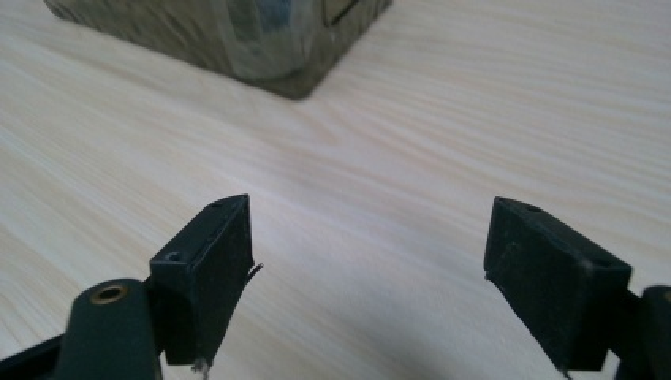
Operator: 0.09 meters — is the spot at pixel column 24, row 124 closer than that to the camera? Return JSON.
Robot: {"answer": false}
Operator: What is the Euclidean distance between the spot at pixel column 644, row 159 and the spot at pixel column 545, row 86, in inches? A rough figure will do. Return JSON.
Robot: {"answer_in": 3}
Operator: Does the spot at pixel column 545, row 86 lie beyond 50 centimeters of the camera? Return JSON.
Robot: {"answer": false}
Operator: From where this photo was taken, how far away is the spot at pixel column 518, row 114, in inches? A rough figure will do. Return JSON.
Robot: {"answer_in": 8}
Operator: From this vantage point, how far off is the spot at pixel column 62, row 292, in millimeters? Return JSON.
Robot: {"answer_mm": 154}
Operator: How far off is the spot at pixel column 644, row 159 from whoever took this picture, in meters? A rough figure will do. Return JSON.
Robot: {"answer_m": 0.18}
